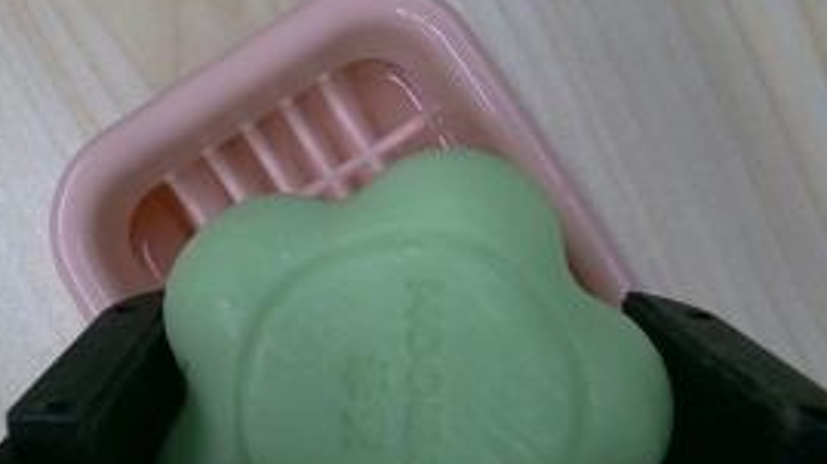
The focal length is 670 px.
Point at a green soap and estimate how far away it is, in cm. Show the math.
Position in the image: (422, 422)
Opposite edges: (189, 401), (668, 401)
Span in pixels = 668 - 189 = 479 px
Actual span ≈ 5.5 cm
Distance = focal length · actual span / span in pixels = 670 · 5.5 / 479 = 7.7 cm
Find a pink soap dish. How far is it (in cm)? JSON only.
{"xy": [364, 84], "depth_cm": 13.4}
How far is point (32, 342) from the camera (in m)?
0.15
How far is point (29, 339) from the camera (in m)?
0.15
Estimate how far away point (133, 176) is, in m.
0.12
